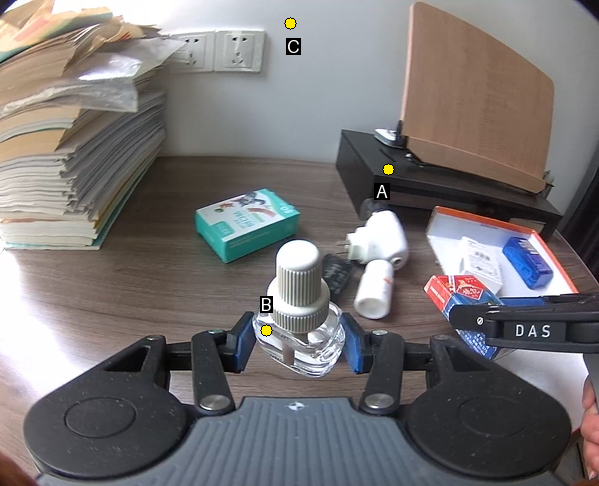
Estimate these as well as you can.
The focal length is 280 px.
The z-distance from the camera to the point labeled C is 35.8 centimetres.
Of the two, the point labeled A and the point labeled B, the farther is the point labeled A.
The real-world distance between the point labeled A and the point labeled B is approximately 30.6 centimetres.
